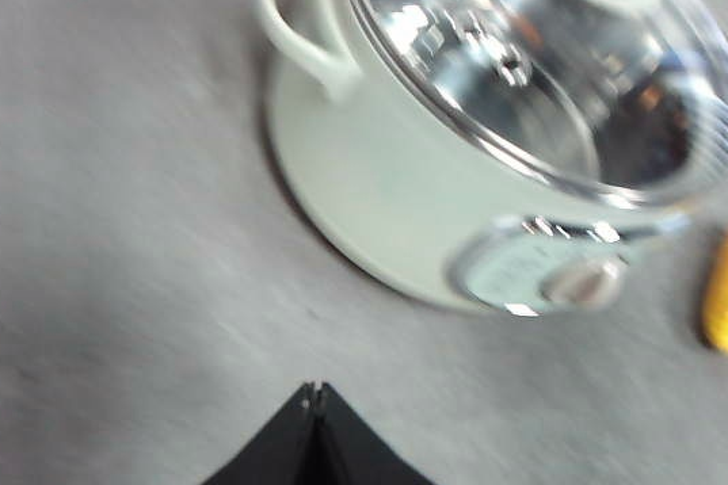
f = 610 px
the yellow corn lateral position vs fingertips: 27.9 cm right
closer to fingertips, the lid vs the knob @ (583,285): the knob
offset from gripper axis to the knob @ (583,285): 13.4 cm right, 3.9 cm down
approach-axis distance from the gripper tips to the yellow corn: 27.4 cm
